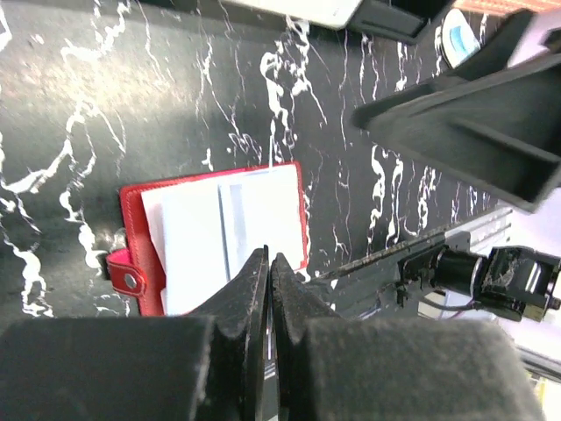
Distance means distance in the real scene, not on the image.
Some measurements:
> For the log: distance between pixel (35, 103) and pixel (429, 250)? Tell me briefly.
~47.6 centimeters
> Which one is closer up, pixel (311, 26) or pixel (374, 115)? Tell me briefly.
I'd say pixel (374, 115).
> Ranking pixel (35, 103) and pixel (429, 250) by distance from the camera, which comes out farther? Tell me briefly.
Looks like pixel (429, 250).
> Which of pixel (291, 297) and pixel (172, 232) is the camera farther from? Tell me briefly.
Pixel (172, 232) is deeper.
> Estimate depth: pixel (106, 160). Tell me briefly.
Its depth is about 22.2 centimeters.
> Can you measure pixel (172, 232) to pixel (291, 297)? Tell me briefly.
Roughly 17.1 centimeters.
